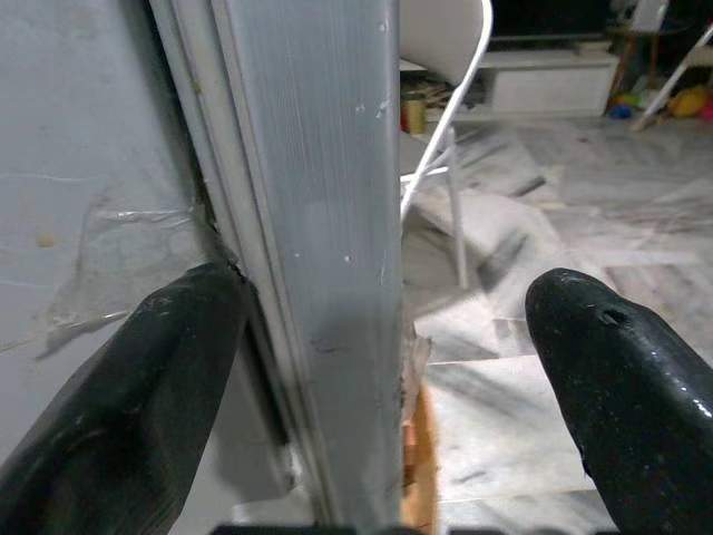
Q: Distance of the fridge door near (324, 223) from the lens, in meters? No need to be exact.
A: 0.10 m.
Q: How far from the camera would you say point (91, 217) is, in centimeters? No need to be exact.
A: 9 cm.
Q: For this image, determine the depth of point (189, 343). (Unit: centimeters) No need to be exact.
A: 7 cm.
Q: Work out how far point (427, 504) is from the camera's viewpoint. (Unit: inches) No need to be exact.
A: 31 in.
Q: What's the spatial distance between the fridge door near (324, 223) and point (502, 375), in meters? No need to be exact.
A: 0.98 m.
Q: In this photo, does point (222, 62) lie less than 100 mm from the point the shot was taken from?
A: Yes.
